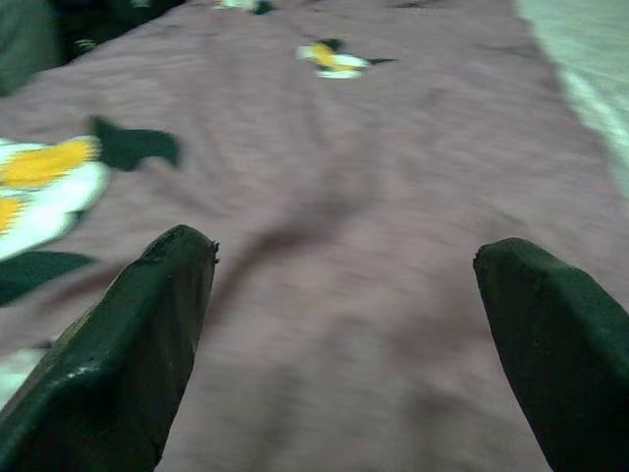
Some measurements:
Is the spot at pixel (601, 247) farther from the camera than the spot at pixel (236, 74)?
No
Checking: how far is the spot at pixel (159, 385) from my camera right now? In cm, please. Roughly is fine. Leave out the unit.
7
The spot at pixel (155, 168) and the spot at pixel (314, 447): which of them is farther from the lens?
spot at pixel (155, 168)
